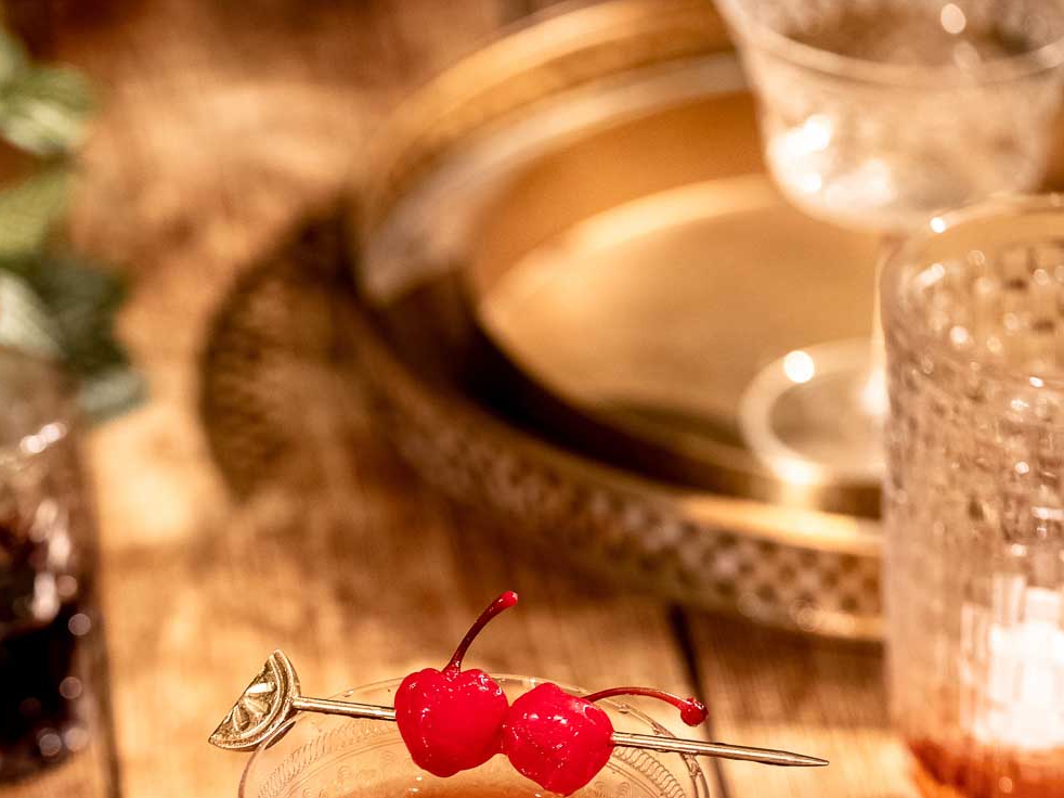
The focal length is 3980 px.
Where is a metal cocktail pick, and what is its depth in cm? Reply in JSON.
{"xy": [287, 703], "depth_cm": 74.6}
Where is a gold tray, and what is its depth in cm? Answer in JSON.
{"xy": [612, 305], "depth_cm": 107.9}
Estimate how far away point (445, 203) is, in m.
1.116
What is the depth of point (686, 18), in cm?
117.3
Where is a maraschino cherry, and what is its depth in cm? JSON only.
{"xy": [571, 732], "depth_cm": 72.5}
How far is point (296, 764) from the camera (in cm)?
75.1
